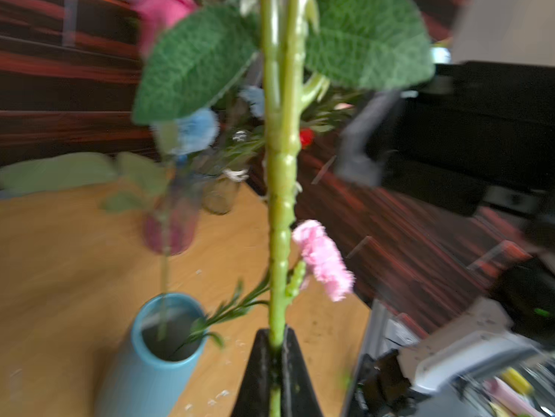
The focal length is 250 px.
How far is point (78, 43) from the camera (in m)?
0.408
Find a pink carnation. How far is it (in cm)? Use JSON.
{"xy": [320, 252], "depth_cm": 21.0}
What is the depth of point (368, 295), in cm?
80.2
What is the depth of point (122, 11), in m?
0.426
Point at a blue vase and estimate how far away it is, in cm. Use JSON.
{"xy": [148, 376], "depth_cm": 23.0}
